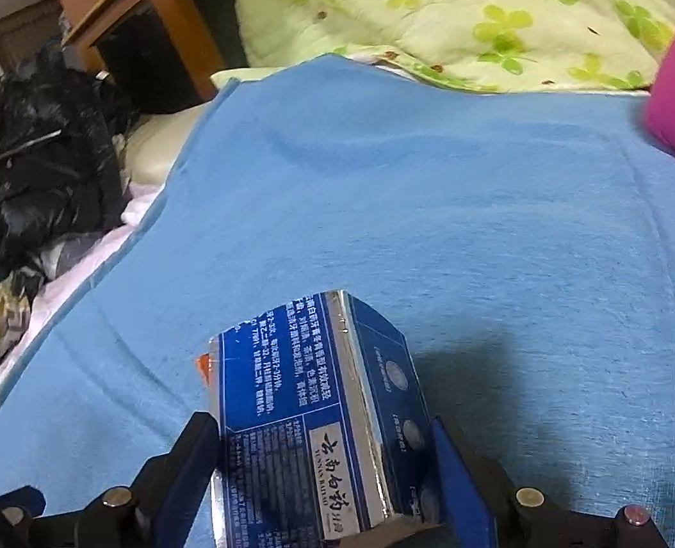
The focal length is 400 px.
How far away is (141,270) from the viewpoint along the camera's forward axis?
356mm

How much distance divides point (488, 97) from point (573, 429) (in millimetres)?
412

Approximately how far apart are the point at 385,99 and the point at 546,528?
0.440 m

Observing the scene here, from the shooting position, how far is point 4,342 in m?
0.371

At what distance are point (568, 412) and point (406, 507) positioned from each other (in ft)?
0.250

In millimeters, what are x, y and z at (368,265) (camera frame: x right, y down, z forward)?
(18, -5, 231)

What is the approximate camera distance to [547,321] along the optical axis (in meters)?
0.155

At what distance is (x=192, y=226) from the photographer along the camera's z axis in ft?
1.272

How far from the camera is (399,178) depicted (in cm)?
30.3

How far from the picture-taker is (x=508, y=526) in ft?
0.208

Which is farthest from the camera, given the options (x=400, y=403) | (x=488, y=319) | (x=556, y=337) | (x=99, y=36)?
(x=99, y=36)

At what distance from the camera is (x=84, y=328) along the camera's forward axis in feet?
1.025

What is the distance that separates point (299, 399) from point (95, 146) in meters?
0.708

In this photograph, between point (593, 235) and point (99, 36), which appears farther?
point (99, 36)

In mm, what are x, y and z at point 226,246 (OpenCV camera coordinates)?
(-92, -24, 320)

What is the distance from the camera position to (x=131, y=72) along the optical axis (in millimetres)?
798

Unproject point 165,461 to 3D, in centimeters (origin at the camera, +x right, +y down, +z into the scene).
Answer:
(-4.3, 4.6, 8.3)

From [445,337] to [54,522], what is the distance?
16.1 centimetres

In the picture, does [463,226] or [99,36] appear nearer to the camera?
[463,226]

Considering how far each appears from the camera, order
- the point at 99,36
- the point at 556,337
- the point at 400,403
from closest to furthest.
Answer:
the point at 400,403 < the point at 556,337 < the point at 99,36

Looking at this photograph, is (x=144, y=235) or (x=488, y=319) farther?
(x=144, y=235)

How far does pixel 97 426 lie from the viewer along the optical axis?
0.668 ft

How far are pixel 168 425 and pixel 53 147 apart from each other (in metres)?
0.637
